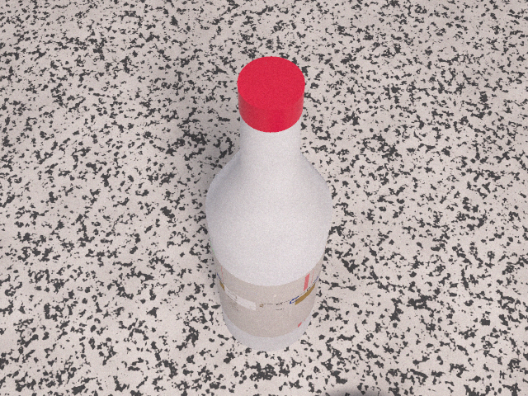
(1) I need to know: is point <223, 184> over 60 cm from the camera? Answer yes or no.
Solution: No.
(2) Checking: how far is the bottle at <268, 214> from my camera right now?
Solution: 35 cm.
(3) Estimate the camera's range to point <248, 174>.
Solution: 34 cm.
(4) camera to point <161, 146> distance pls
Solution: 63 cm.
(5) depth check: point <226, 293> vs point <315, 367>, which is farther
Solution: Point <315, 367>.
